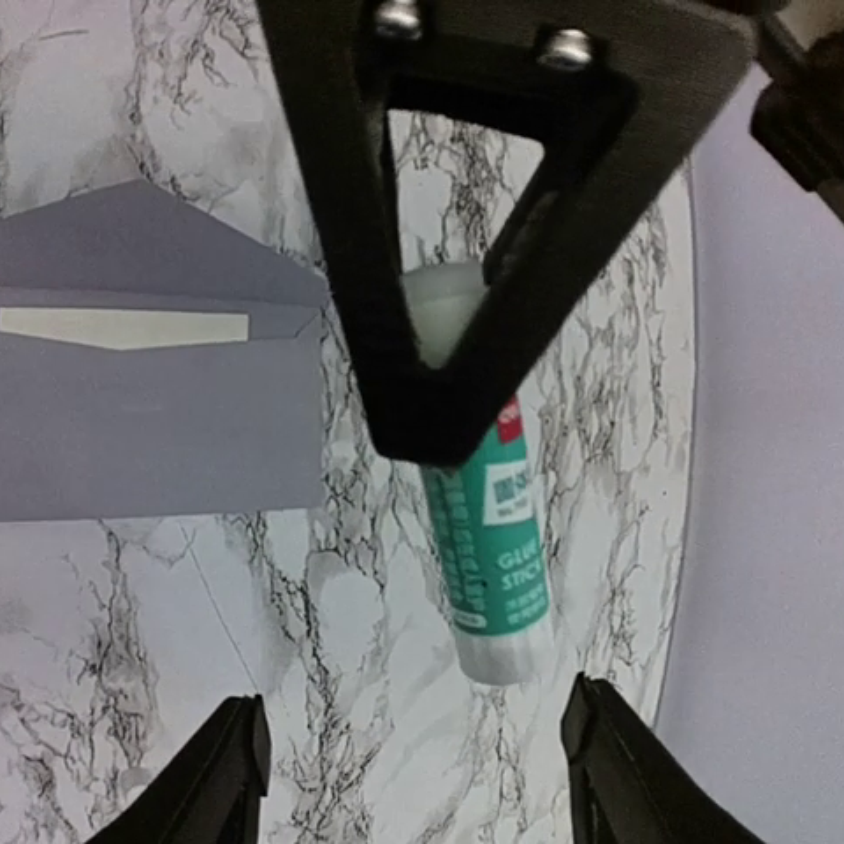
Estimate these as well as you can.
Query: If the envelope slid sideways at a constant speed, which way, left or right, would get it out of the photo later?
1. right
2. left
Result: 1
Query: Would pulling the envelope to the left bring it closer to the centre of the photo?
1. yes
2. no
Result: 2
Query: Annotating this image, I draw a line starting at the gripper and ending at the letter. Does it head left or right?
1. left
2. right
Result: 1
